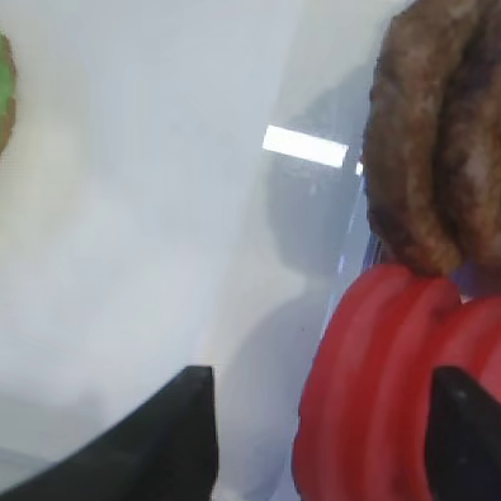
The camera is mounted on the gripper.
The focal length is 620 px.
the red tomato slice at (349, 335) depth along approach from the fingertips (millimeters) = 48
hand lateral shift for the red tomato slice at (349, 335) (millimeters; use signs: + is right) = +7
